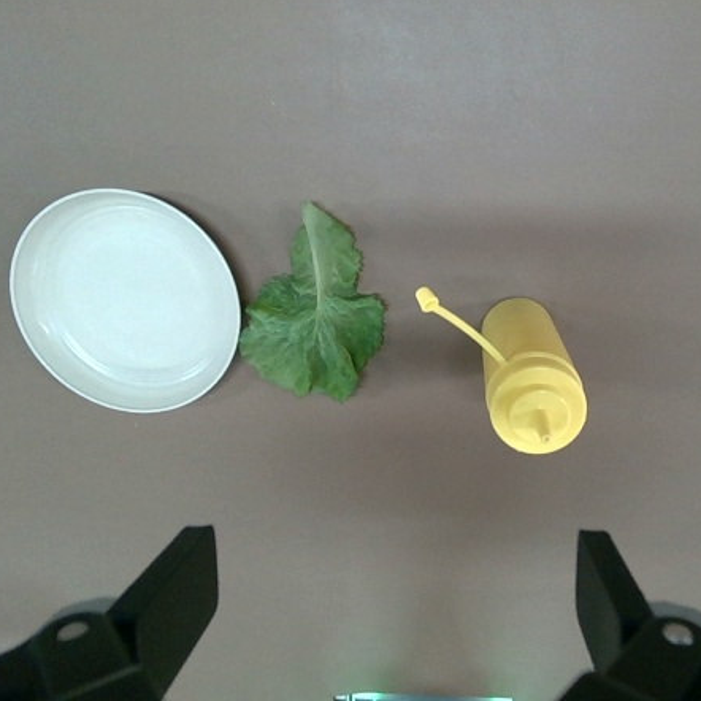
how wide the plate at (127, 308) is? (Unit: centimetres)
about 20.2 cm
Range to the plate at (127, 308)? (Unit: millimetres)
about 542 mm
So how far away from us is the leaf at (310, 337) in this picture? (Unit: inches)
about 20.7 in
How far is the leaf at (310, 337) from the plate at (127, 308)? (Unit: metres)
about 0.169 m
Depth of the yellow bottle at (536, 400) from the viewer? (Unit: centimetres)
about 37.2 cm
